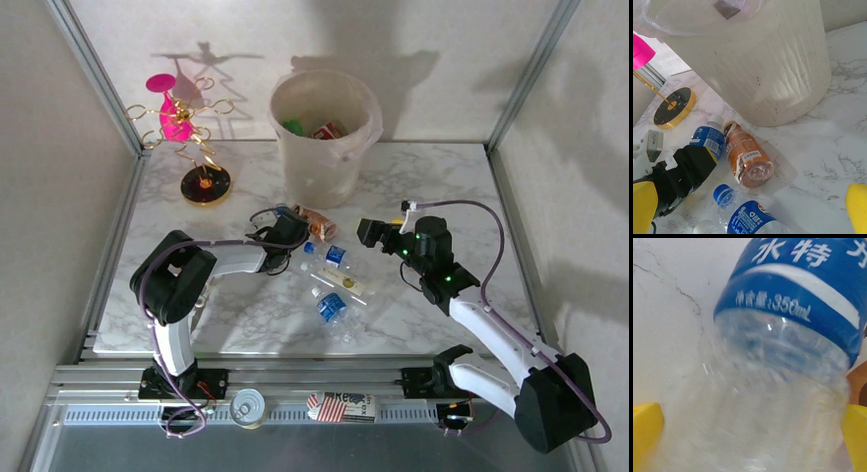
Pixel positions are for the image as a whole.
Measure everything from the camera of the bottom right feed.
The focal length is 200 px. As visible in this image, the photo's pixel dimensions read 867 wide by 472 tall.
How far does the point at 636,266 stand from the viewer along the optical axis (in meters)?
0.094

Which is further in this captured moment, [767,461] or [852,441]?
[767,461]

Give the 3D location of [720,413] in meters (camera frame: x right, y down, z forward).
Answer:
(-0.016, 0.031, 0.104)

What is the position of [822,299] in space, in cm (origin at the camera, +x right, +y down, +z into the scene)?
(2.5, -1.9, 6.7)

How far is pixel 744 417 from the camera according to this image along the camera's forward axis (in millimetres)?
108

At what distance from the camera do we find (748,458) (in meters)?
0.108

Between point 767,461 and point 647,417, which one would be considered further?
point 767,461

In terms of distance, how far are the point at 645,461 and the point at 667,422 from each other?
0.059 feet

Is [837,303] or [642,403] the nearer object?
[837,303]

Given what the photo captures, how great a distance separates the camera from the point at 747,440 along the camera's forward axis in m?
0.108

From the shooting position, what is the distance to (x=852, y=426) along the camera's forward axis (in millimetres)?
88

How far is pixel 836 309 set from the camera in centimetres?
6.7

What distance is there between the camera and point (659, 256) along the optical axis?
9.9 cm

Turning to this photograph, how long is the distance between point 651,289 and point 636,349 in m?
0.031

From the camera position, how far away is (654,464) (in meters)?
0.090

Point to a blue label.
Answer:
(800,294)

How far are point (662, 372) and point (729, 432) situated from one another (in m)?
0.047

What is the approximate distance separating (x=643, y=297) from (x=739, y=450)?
94 mm
